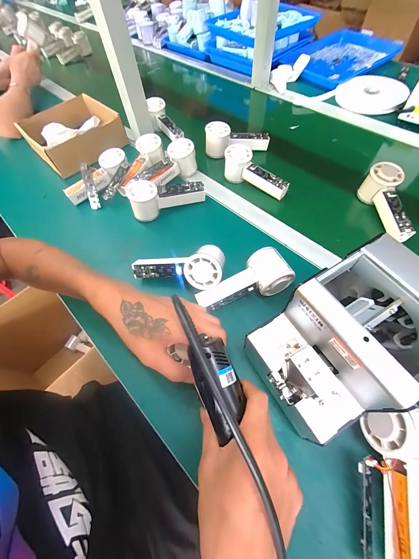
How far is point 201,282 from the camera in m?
0.360

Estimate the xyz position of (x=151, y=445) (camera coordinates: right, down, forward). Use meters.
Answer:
(-0.105, 0.300, 0.428)

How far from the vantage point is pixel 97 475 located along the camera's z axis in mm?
349

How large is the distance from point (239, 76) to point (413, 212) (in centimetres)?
71.3

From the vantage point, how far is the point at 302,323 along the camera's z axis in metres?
0.274

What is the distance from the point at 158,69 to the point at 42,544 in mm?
1408

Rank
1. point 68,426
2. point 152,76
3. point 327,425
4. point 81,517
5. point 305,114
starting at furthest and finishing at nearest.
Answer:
point 152,76, point 305,114, point 68,426, point 81,517, point 327,425

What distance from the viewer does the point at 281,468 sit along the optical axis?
19.1 centimetres

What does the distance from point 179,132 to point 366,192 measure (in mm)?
455

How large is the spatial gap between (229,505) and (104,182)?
1.870 ft

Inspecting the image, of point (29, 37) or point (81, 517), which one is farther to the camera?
point (29, 37)

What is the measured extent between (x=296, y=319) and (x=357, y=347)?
8.2 centimetres

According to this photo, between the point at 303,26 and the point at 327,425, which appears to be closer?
the point at 327,425

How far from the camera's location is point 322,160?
0.581 metres

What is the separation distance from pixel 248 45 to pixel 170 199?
65.9cm

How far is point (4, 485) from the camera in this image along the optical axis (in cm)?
22.6

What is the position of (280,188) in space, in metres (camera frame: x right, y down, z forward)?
(0.144, -0.184, 0.478)

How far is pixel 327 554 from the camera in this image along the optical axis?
0.782 feet

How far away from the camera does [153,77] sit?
1.028 metres

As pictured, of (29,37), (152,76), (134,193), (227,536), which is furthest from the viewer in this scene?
(152,76)

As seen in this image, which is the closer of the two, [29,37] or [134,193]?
[134,193]

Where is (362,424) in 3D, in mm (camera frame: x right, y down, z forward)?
(173, 164, 268)

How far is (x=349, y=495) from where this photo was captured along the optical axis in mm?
257
